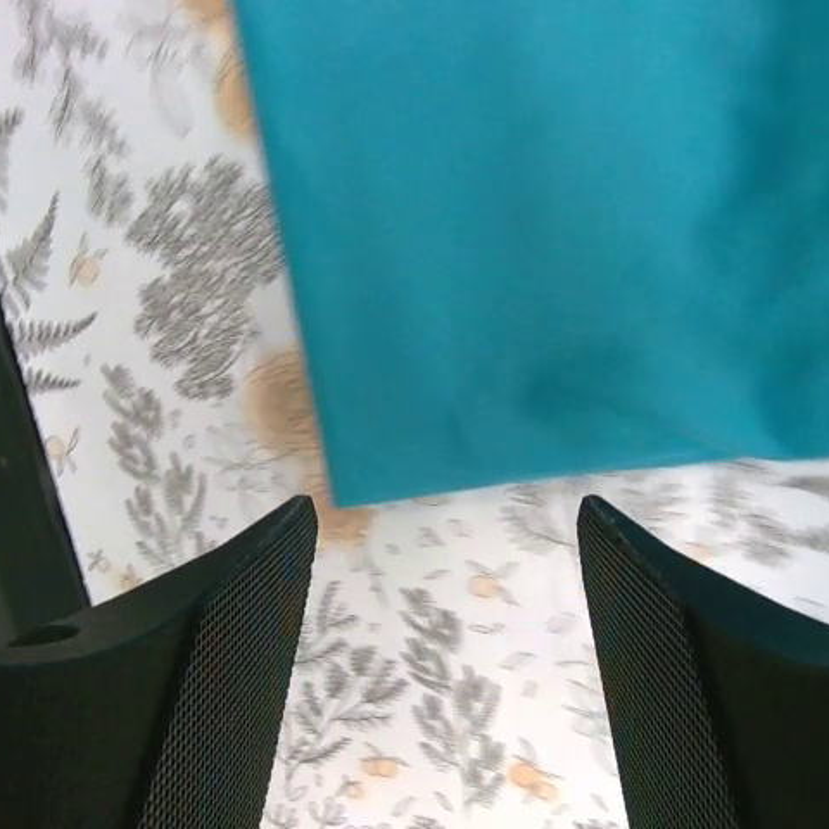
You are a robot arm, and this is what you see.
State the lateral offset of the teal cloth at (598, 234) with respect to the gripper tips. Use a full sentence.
Taken left-right from the claw, the teal cloth is located 0.045 m to the right.
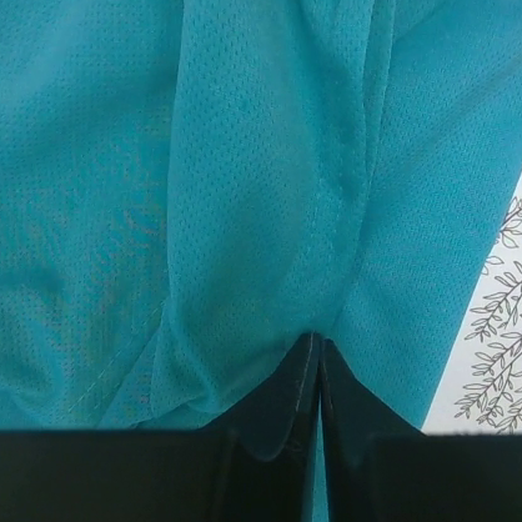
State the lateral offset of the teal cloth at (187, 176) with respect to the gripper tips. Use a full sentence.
Taken left-right from the claw, the teal cloth is located 0.030 m to the left.
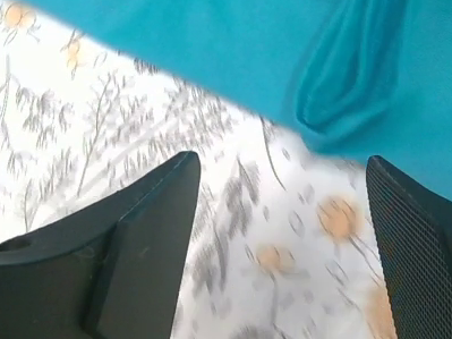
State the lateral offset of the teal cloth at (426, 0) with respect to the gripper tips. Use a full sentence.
Taken left-right from the claw, the teal cloth at (426, 0) is located 0.066 m to the right.
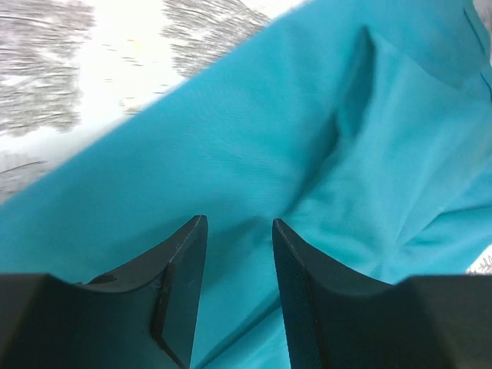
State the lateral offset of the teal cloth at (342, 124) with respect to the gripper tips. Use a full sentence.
Taken left-right from the claw, the teal cloth is located 0.061 m to the right.
